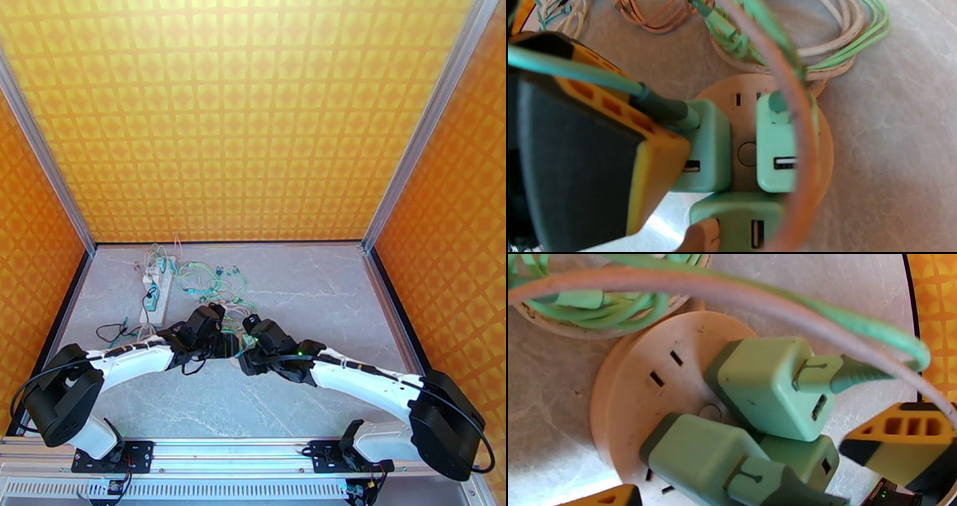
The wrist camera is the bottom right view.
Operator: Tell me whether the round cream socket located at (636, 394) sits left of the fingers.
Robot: Yes.
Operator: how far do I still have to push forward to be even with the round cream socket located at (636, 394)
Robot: Close to 3.3 centimeters.
